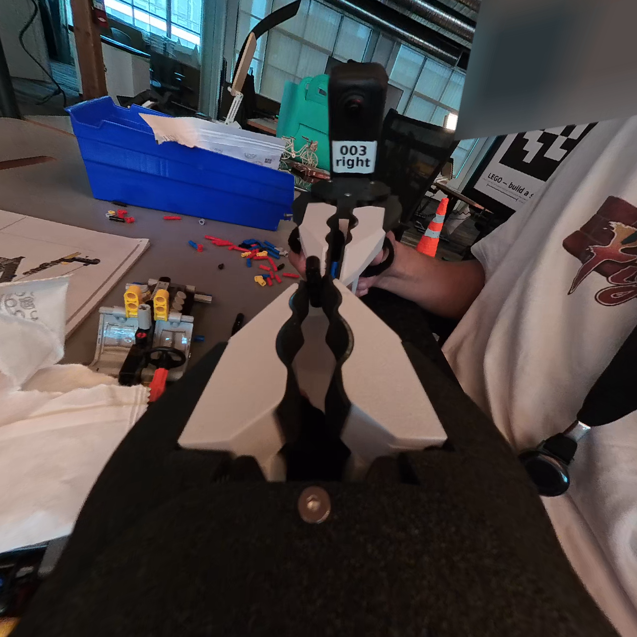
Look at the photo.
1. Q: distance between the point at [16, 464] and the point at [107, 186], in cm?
39.3
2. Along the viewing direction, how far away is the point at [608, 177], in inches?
9.4
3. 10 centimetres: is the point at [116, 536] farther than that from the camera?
No
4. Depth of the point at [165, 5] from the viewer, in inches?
180.9
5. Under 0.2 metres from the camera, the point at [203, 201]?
No
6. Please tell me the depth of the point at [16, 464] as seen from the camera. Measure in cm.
10.8
